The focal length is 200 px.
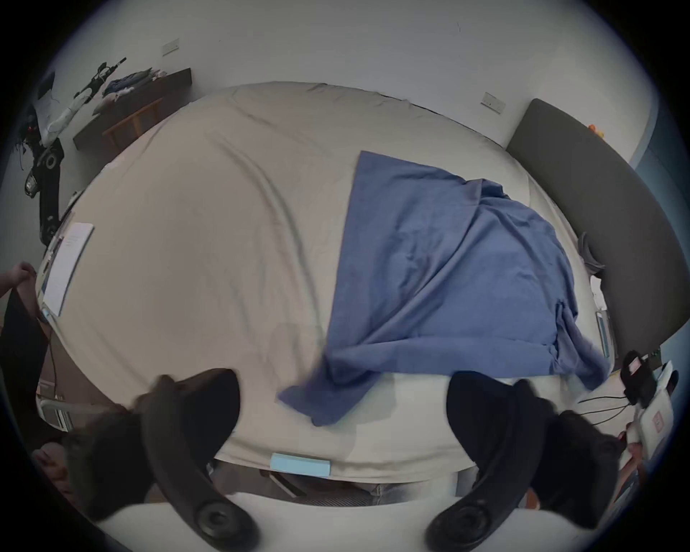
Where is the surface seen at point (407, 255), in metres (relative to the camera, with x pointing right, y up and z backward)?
(0.082, 0.028, -0.260)

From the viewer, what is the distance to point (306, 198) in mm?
287

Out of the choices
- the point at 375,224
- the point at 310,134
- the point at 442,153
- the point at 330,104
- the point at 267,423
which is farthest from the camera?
the point at 330,104

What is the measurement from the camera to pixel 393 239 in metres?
0.27

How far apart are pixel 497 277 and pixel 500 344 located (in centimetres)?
11.6

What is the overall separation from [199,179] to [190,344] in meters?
0.29

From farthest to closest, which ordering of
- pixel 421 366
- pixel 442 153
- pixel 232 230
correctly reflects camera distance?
pixel 442 153, pixel 232 230, pixel 421 366

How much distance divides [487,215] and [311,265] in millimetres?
377

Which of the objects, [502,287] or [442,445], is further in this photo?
[502,287]

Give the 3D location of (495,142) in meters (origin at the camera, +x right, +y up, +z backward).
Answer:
(1.071, 0.959, -0.984)

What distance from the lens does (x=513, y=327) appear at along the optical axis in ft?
0.76

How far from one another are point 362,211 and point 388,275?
0.363 ft

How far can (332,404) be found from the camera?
0.530ft

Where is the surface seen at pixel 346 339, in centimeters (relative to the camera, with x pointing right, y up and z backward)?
(0.1, -6.2, -19.6)

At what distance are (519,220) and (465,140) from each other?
0.59 m

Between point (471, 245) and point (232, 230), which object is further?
point (471, 245)

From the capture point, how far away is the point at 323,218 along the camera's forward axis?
271 mm

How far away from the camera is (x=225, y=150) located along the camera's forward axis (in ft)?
1.11

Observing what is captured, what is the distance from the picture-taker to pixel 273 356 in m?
0.18

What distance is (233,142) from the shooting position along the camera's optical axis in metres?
0.36

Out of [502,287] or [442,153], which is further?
[442,153]

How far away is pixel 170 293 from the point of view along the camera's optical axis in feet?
0.60

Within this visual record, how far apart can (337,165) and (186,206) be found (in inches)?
10.89
